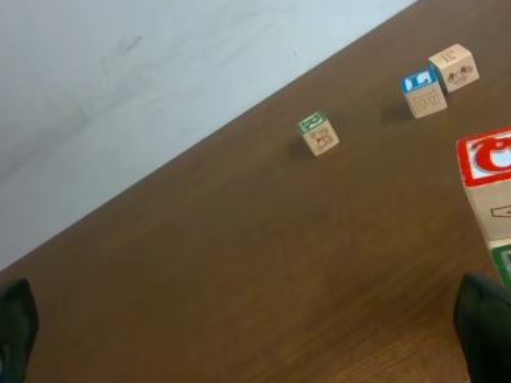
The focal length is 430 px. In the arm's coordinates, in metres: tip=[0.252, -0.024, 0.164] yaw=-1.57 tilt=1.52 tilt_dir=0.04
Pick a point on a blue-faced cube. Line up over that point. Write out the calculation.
Blue-faced cube: pixel (422, 87)
Going straight down, the gripper lands: below the image
Offset right in the image: about 0.100 m
Offset up in the image: about 0.299 m
Image right, in the arm's axes = (cos(yaw), sin(yaw)) = (cos(-1.57), sin(-1.57)) = (0.001, -1.000)
Image up, in the arm's axes = (-sin(yaw), cos(yaw)) = (1.000, 0.001)
Move = offset right * image right + offset up * image up = 0.100 * (0.001, -1.000) + 0.299 * (1.000, 0.001) = (0.299, -0.100) m
New position = tip + move = (0.252, -0.024) + (0.299, -0.100) = (0.551, -0.124) m
Length of the move = sqrt(0.299^2 + (-0.100)^2) = 0.315 m
Lined up before the move (within 0.02 m)? 0.315 >= 0.02, so no
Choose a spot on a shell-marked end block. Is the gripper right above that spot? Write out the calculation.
Shell-marked end block: pixel (316, 130)
Going straight down, the gripper lands: below the image
Offset right in the image: about -0.005 m
Offset up in the image: about 0.322 m
Image right, in the arm's axes = (cos(yaw), sin(yaw)) = (cos(-1.57), sin(-1.57)) = (0.001, -1.000)
Image up, in the arm's axes = (-sin(yaw), cos(yaw)) = (1.000, 0.001)
Move = offset right * image right + offset up * image up = -0.005 * (0.001, -1.000) + 0.322 * (1.000, 0.001) = (0.322, 0.005) m
New position = tip + move = (0.252, -0.024) + (0.322, 0.005) = (0.574, -0.019) m
Length of the move = sqrt(0.322^2 + 0.005^2) = 0.322 m
Lined up (within 0.02 m)? 0.322 >= 0.02, so no
